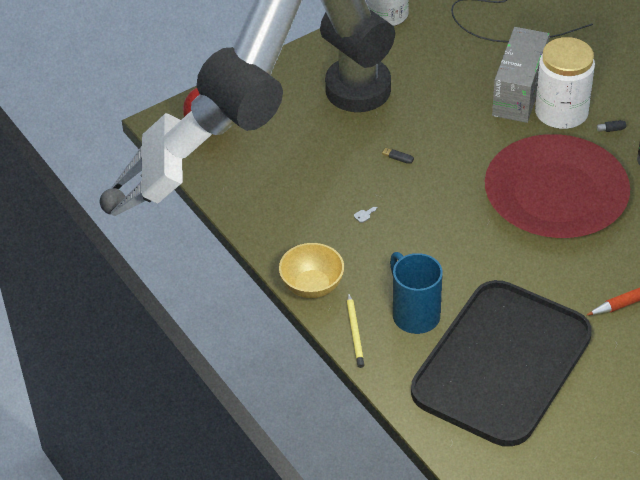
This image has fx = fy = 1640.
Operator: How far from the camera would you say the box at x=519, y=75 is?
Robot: 8.6 ft.
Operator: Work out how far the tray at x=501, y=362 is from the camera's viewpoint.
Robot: 7.7 ft.
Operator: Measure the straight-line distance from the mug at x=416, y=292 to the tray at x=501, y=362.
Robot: That's roughly 0.5 ft.
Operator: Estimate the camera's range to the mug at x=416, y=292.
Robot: 7.6 ft.
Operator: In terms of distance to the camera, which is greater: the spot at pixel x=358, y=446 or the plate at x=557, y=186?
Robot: I think the spot at pixel x=358, y=446.
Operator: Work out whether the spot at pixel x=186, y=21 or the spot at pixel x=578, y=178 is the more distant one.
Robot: I think the spot at pixel x=186, y=21.
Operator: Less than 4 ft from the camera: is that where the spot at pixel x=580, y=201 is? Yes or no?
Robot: no
